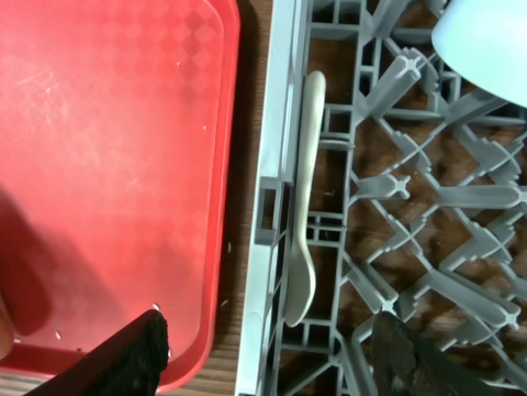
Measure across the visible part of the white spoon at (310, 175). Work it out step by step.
Real size ≈ 14.9 cm
Opposite edges: (298, 322), (319, 72)
Size in pixels = √((319 − 298)² + (322 − 72)²) = 251 px
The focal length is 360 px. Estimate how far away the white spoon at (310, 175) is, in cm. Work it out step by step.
Depth = focal length × real size ÷ size in pixels = 360 × 14.9 ÷ 251 = 21.4 cm
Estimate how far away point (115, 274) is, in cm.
26.1
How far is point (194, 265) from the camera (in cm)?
25.6
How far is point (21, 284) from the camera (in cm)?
26.8
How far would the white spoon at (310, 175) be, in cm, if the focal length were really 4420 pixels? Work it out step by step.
Depth = focal length × real size ÷ size in pixels = 4420 × 14.9 ÷ 251 = 262.4 cm
